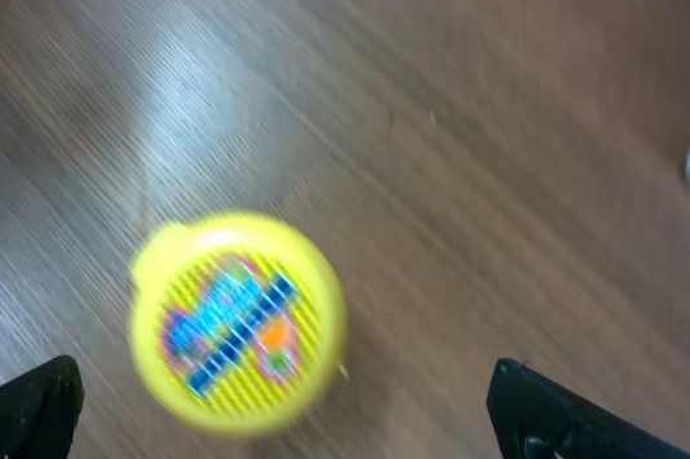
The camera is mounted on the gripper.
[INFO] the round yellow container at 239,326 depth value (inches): 3.9
